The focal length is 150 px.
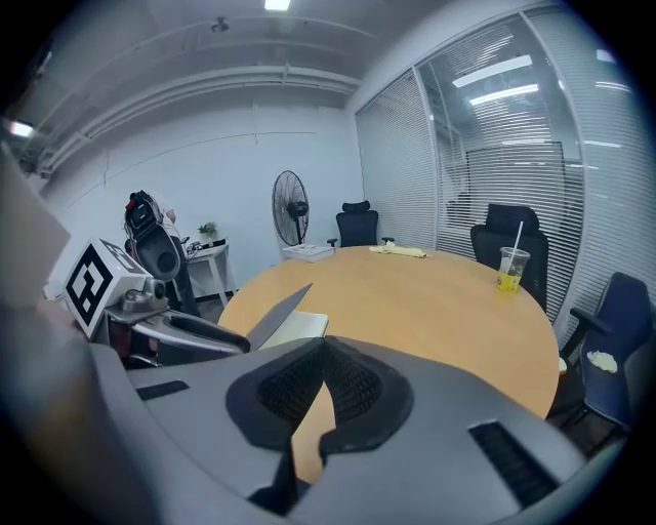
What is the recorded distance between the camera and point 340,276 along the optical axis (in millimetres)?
539

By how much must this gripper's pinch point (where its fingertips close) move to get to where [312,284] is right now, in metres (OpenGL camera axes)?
(-0.041, -0.033, -0.388)

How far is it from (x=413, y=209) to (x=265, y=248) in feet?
5.900

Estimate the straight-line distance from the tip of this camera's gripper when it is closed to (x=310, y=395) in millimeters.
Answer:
44

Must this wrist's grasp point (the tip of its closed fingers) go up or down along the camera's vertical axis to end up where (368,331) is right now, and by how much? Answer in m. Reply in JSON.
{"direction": "down", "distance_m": 0.088}

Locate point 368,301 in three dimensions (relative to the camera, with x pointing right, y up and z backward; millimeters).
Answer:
(104, -110, -373)

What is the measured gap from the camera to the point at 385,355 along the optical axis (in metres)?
0.073

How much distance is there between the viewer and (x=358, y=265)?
637 mm

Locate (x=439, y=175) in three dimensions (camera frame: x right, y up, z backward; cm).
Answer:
(91.9, 67.3, -101.2)

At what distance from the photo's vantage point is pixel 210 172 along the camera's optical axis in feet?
4.918

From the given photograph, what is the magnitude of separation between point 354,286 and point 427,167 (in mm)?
1314

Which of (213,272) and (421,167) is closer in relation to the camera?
(421,167)

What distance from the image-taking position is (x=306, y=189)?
1.960m

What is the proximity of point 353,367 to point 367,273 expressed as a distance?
1.616 ft

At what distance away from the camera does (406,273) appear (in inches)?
20.18

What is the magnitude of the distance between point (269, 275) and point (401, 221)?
143.0 cm

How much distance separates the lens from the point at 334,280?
0.513 m

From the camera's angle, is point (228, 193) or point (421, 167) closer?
point (421, 167)

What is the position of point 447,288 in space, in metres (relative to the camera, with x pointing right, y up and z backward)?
(0.350, -0.089, -0.378)

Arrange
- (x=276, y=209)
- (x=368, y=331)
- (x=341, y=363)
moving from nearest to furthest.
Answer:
(x=341, y=363)
(x=368, y=331)
(x=276, y=209)

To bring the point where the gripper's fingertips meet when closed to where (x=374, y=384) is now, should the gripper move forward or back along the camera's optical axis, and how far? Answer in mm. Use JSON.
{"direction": "back", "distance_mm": 47}

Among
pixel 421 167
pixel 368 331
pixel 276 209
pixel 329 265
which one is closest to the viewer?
pixel 368 331

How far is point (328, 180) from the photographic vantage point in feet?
6.592

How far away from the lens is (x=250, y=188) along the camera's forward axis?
173.2 cm

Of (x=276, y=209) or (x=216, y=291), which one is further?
(x=216, y=291)

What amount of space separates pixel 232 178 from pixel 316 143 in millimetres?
1217
